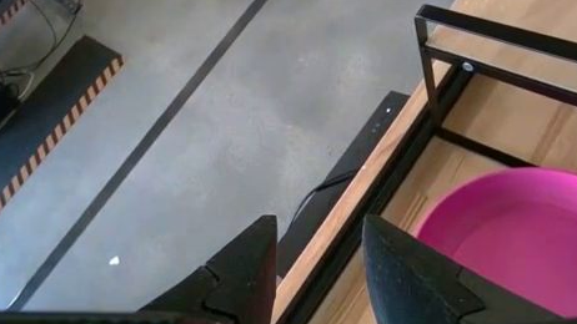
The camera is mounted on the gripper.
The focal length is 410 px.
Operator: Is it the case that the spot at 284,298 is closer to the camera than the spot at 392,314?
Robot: no
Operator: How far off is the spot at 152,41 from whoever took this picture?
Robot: 7.1 ft
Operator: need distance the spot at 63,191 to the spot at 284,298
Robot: 6.1 ft
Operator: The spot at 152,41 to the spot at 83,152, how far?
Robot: 2.3 ft
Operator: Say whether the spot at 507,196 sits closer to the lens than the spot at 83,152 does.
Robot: yes
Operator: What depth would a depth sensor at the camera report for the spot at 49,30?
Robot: 8.5 ft
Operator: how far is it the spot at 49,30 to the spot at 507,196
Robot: 9.8 ft
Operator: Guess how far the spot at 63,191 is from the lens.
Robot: 6.3 ft
